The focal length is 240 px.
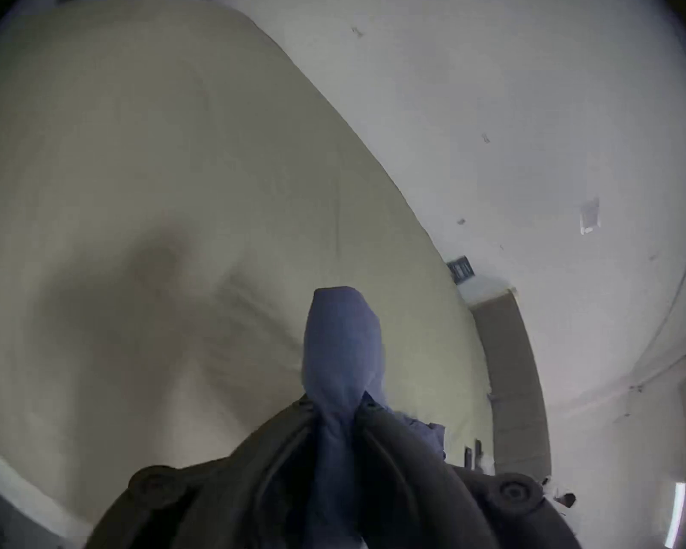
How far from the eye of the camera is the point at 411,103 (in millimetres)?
810

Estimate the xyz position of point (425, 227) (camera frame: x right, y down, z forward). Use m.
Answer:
(0.423, -0.246, 1.202)

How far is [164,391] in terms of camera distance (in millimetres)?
136

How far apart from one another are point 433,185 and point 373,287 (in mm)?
825

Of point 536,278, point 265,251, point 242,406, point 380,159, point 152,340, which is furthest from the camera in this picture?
point 536,278

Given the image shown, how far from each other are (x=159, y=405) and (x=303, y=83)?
0.951m

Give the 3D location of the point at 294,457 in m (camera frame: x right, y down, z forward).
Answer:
(-0.016, 0.060, 0.064)

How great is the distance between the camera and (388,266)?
549mm

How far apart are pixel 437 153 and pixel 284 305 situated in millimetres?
998

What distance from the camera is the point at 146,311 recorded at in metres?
0.150

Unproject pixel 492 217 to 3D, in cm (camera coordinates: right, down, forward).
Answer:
(76.7, -30.4, 108.2)

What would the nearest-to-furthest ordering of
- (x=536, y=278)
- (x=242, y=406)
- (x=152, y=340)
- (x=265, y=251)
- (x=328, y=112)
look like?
(x=152, y=340) < (x=242, y=406) < (x=265, y=251) < (x=328, y=112) < (x=536, y=278)

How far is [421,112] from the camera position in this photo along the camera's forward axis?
2.712 feet

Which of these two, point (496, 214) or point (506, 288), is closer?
point (496, 214)

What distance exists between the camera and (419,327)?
1.863 ft

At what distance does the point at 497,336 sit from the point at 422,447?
141.4 centimetres

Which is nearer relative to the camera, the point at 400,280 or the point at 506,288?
the point at 400,280

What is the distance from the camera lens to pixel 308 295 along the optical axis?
302 mm

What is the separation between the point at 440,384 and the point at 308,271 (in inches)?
18.91

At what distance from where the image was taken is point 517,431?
29.76 inches

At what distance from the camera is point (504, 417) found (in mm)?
841
